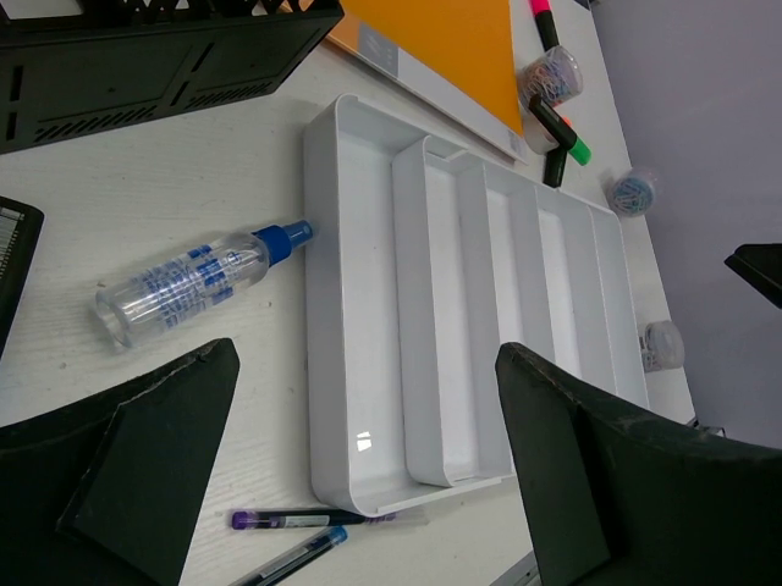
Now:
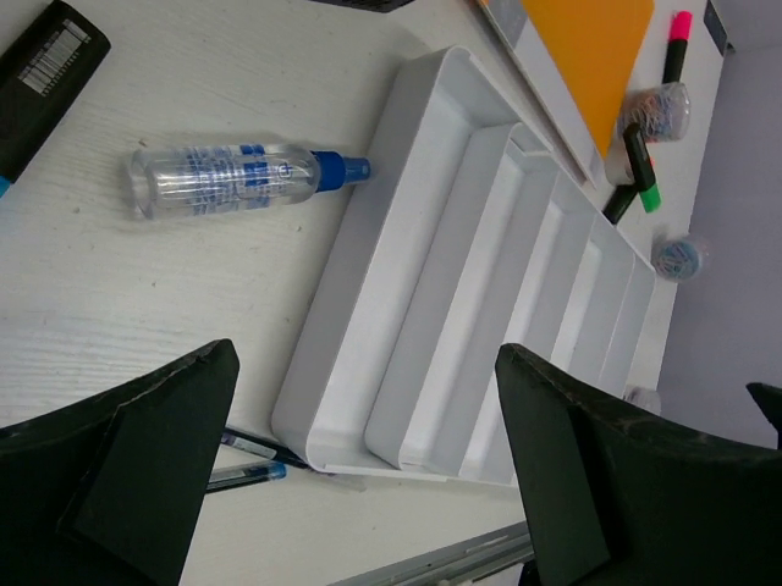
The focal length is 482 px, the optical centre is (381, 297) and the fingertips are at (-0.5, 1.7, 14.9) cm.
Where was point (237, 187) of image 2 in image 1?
[198, 289]
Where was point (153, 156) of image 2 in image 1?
[112, 291]
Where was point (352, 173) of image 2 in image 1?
[296, 237]
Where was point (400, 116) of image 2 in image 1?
[319, 172]
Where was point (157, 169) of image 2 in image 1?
[119, 301]
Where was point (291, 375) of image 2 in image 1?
[314, 439]
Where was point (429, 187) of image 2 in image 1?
[372, 222]
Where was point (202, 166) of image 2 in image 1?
[159, 283]
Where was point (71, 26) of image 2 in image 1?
[4, 211]
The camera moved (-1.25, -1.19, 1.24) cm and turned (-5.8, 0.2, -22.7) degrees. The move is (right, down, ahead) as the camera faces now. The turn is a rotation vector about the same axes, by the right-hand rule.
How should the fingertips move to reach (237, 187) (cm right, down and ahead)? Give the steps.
In image 1: (198, 289)
Lens distortion: small
Without the rotation = (198, 289) rotated by (5.8, -0.2, 22.7) degrees = (221, 169)
Parallax in y = 169 − 187 = -18 px
Pixels from centre = 169 − 297 = -128 px
Depth = (focal length × move down − pixels from centre × move ahead) / parallax = (482 × (-1.19) − (-128) × 1.24) / (-18) = (-573.58 − (-158.72)) / (-18) = -414.86 / (-18) = 23.0 cm
Right of the camera = (x − centre x) × depth / focal length = (237 − 381) × 23.0 / 482 = -6.9 cm
Down from the camera = (y − centre y) × depth / focal length = (187 − 297) × 23.0 / 482 = -5.2 cm
From the fingertips = (right, down, depth) − fingertips = (-6.9, -5.2, 23.0) − (-0.5, 1.7, 14.9) = (-6.4, -6.9, 8.1) cm
Between the fingers? no
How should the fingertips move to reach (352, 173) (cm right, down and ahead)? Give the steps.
In image 1: (296, 237)
Lens distortion: small
Without the rotation = (296, 237) rotated by (5.8, -0.2, 22.7) degrees = (333, 158)
Parallax in x = 333 − 352 = -19 px
Pixels from centre = 333 − 381 = -48 px
Depth = (focal length × move right − pixels from centre × move ahead) / parallax = (482 × (-1.25) − (-48) × 1.24) / (-19) = (-602.5 − (-59.52)) / (-19) = -542.98 / (-19) = 28.6 cm
Right of the camera = (x − centre x) × depth / focal length = (352 − 381) × 28.6 / 482 = -1.7 cm
Down from the camera = (y − centre y) × depth / focal length = (173 − 297) × 28.6 / 482 = -7.4 cm
From the fingertips = (right, down, depth) − fingertips = (-1.7, -7.4, 28.6) − (-0.5, 1.7, 14.9) = (-1.2, -9.1, 13.7) cm
Between the fingers? no
